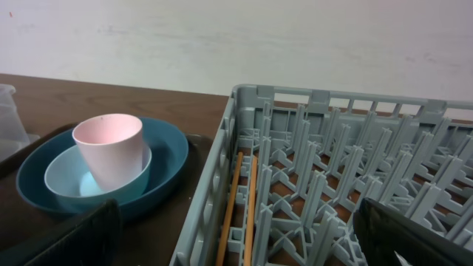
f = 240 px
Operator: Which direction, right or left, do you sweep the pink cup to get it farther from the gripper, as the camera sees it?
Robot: left
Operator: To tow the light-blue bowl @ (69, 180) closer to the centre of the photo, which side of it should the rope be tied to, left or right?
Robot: right
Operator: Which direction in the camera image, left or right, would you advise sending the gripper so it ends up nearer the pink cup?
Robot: left
